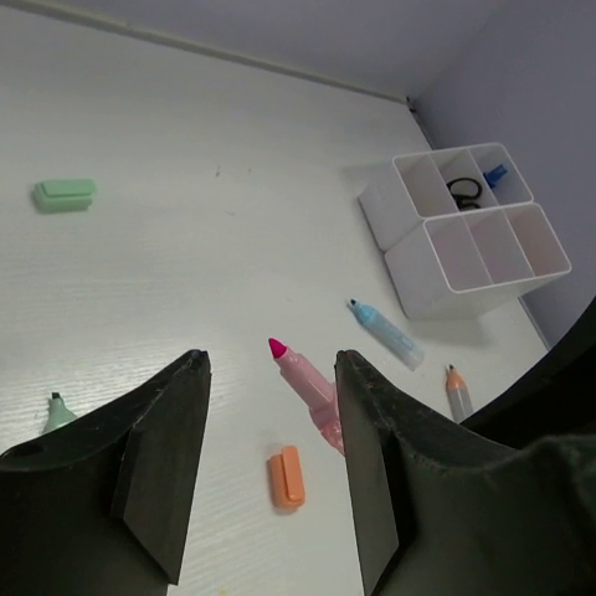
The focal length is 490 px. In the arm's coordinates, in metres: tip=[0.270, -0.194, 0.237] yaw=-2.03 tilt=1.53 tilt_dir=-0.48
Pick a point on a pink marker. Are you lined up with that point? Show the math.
Pink marker: at (313, 388)
Spot straight below the gripper: (101, 512)
Error right in the image ≈ 0.027 m
Error up in the image ≈ 0.004 m
Image right, in the arm's axes = (cos(yaw), sin(yaw)) = (cos(-2.03), sin(-2.03)) = (-0.443, -0.896)
Image up, in the arm's axes = (-sin(yaw), cos(yaw)) = (0.896, -0.443)
Move = error right × image right + error up × image up = 0.027 × (-0.443, -0.896) + 0.004 × (0.896, -0.443) = (-0.008, -0.026) m
New position = tip + move = (0.270, -0.194) + (-0.008, -0.026) = (0.262, -0.220) m
Distance to move = √((-0.008)² + (-0.026)²) = 0.027 m
Lined up (within 0.02 m)? 0.027 ≥ 0.02, so no
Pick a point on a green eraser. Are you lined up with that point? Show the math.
Green eraser: at (56, 195)
Spot straight below the gripper: (101, 512)
Error right in the image ≈ -0.090 m
Error up in the image ≈ 0.219 m
Image right, in the arm's axes = (cos(yaw), sin(yaw)) = (cos(-2.03), sin(-2.03)) = (-0.443, -0.896)
Image up, in the arm's axes = (-sin(yaw), cos(yaw)) = (0.896, -0.443)
Move = error right × image right + error up × image up = -0.090 × (-0.443, -0.896) + 0.219 × (0.896, -0.443) = (0.236, -0.016) m
New position = tip + move = (0.270, -0.194) + (0.236, -0.016) = (0.506, -0.210) m
Distance to move = √(0.236² + (-0.016)²) = 0.237 m
Lined up (within 0.02 m)? 0.237 ≥ 0.02, so no
